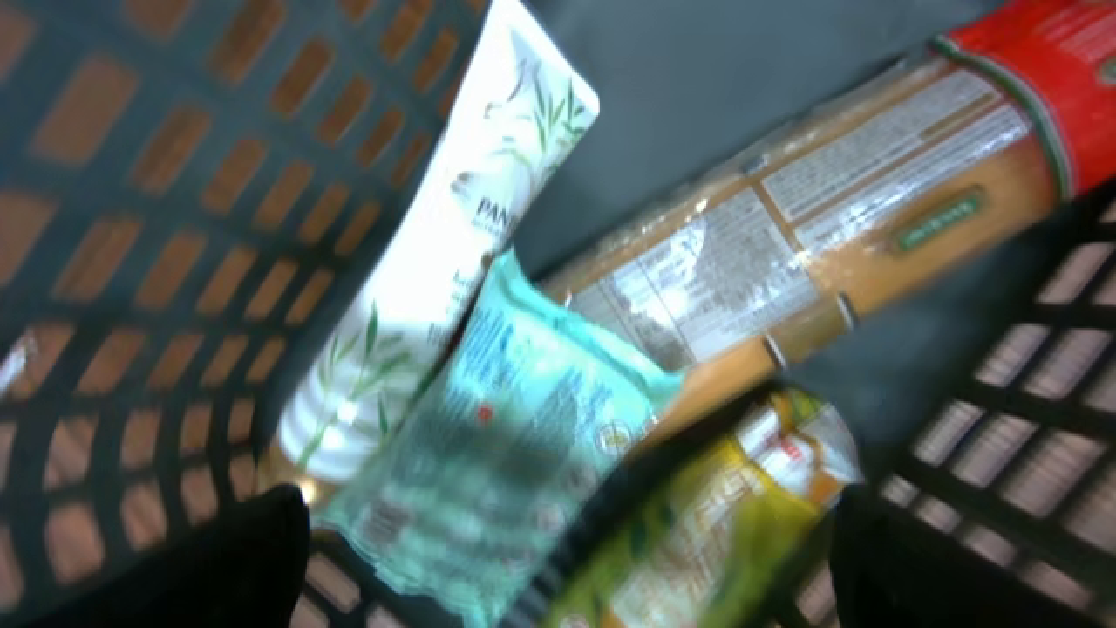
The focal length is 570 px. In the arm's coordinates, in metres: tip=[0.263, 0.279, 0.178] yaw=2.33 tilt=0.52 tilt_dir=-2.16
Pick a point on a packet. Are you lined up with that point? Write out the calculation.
Packet: pixel (544, 398)
Where the gripper would land: (595, 427)
Gap right in the image ≈ -0.017 m
Gap up in the image ≈ 0.011 m
Image right, in the arm's axes = (cos(yaw), sin(yaw)) = (cos(2.33), sin(2.33)) = (-0.688, 0.725)
Image up, in the arm's axes = (-sin(yaw), cos(yaw)) = (-0.725, -0.688)
Move = gap right × image right + gap up × image up = -0.017 × (-0.688, 0.725) + 0.011 × (-0.725, -0.688) = (0.004, -0.020) m
New position = tip + move = (0.263, 0.279) + (0.004, -0.020) = (0.267, 0.259) m
Length of the move = √(0.004² + (-0.020)²) = 0.02040 m
Lined up (within 0.02 m)? 0.02040 ≥ 0.02, so no
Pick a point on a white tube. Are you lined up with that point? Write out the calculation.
White tube: pixel (525, 107)
Where the gripper would land: (595, 427)
Gap right in the image ≈ -0.025 m
Gap up in the image ≈ 0.113 m
Image right, in the arm's axes = (cos(yaw), sin(yaw)) = (cos(2.33), sin(2.33)) = (-0.688, 0.725)
Image up, in the arm's axes = (-sin(yaw), cos(yaw)) = (-0.725, -0.688)
Move = gap right × image right + gap up × image up = -0.025 × (-0.688, 0.725) + 0.113 × (-0.725, -0.688) = (-0.065, -0.096) m
New position = tip + move = (0.263, 0.279) + (-0.065, -0.096) = (0.198, 0.183) m
Length of the move = √((-0.065)² + (-0.096)²) = 0.116 m
Lined up (within 0.02 m)? 0.116 ≥ 0.02, so no
